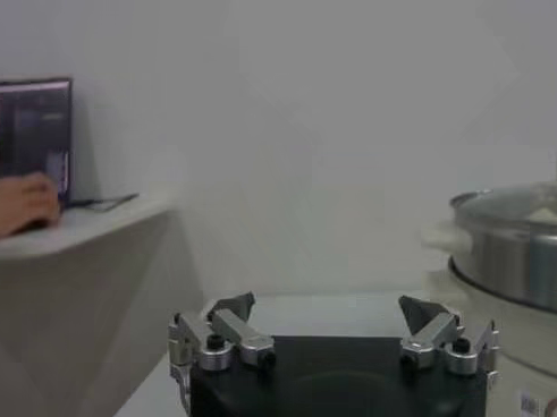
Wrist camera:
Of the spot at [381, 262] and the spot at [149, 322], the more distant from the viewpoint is the spot at [149, 322].
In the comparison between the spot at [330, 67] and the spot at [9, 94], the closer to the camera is the spot at [330, 67].
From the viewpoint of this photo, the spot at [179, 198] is 801 millimetres away.
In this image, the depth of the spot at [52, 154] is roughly 781 millimetres.
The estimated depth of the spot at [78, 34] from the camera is 777 millimetres.
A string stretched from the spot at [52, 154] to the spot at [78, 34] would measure 244 millimetres.
